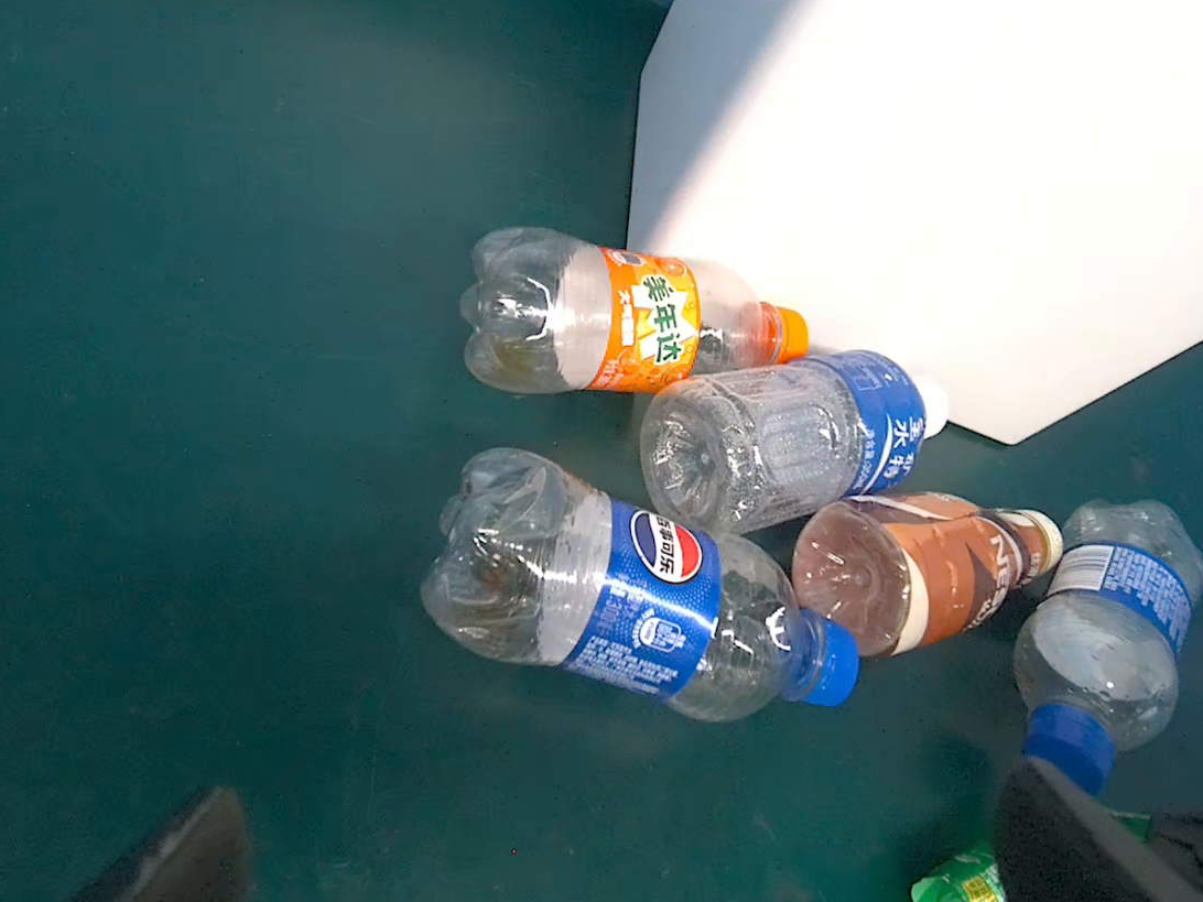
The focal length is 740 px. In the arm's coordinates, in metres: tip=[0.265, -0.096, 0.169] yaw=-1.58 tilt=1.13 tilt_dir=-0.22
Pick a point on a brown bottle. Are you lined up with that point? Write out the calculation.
Brown bottle: pixel (906, 563)
Where the gripper would land, going straight down: (375, 869)
Error right in the picture ≈ 0.163 m
Error up in the picture ≈ 0.088 m
Picture right, in the arm's axes = (cos(yaw), sin(yaw)) = (cos(-1.58), sin(-1.58)) = (-0.009, -1.000)
Picture up, in the arm's axes = (-sin(yaw), cos(yaw)) = (1.000, -0.009)
Move = error right * picture right + error up * picture up = 0.163 * (-0.009, -1.000) + 0.088 * (1.000, -0.009) = (0.087, -0.164) m
Target = tip + move = (0.265, -0.096) + (0.087, -0.164) = (0.352, -0.260) m
Length of the move = sqrt(0.087^2 + (-0.164)^2) = 0.186 m
Lined up (within 0.02 m)? 0.186 >= 0.02, so no
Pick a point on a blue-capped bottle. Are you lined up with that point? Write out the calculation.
Blue-capped bottle: pixel (575, 582)
Where the gripper would land, going straight down: (375, 869)
Error right in the picture ≈ 0.035 m
Error up in the picture ≈ 0.064 m
Picture right, in the arm's axes = (cos(yaw), sin(yaw)) = (cos(-1.58), sin(-1.58)) = (-0.009, -1.000)
Picture up, in the arm's axes = (-sin(yaw), cos(yaw)) = (1.000, -0.009)
Move = error right * picture right + error up * picture up = 0.035 * (-0.009, -1.000) + 0.064 * (1.000, -0.009) = (0.064, -0.036) m
Target = tip + move = (0.265, -0.096) + (0.064, -0.036) = (0.329, -0.132) m
Length of the move = sqrt(0.064^2 + (-0.036)^2) = 0.073 m
Lined up (within 0.02 m)? 0.073 >= 0.02, so no
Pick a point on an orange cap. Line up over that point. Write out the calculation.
Orange cap: pixel (789, 315)
Where the gripper would land, going straight down: (375, 869)
Error right in the picture ≈ 0.138 m
Error up in the picture ≈ 0.195 m
Picture right, in the arm's axes = (cos(yaw), sin(yaw)) = (cos(-1.58), sin(-1.58)) = (-0.009, -1.000)
Picture up, in the arm's axes = (-sin(yaw), cos(yaw)) = (1.000, -0.009)
Move = error right * picture right + error up * picture up = 0.138 * (-0.009, -1.000) + 0.195 * (1.000, -0.009) = (0.194, -0.140) m
Target = tip + move = (0.265, -0.096) + (0.194, -0.140) = (0.459, -0.236) m
Length of the move = sqrt(0.194^2 + (-0.140)^2) = 0.239 m
Lined up to begin with (within 0.02 m)? 0.239 >= 0.02, so no
